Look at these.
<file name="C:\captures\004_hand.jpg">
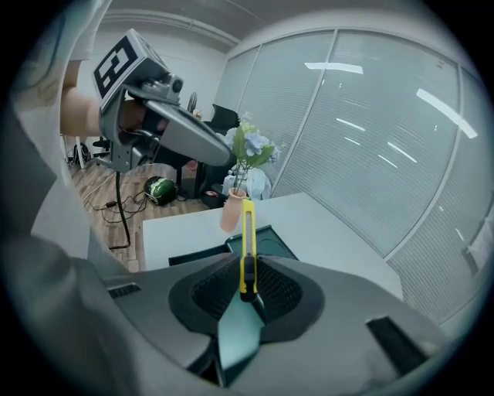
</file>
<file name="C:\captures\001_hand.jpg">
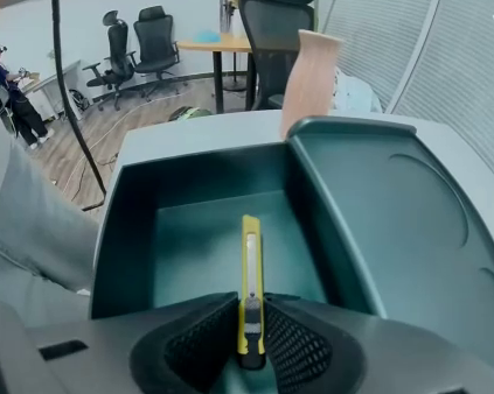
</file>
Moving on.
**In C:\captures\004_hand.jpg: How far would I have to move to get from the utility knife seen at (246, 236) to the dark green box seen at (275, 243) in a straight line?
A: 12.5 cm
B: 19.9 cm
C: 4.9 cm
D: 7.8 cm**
B

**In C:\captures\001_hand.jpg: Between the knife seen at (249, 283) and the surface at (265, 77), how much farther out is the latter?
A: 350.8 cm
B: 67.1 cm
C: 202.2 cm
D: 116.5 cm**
B

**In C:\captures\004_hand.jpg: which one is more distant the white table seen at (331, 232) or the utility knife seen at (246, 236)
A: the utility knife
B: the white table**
B

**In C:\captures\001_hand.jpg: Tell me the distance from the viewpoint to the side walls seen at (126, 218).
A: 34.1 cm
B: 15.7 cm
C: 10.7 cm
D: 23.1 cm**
C

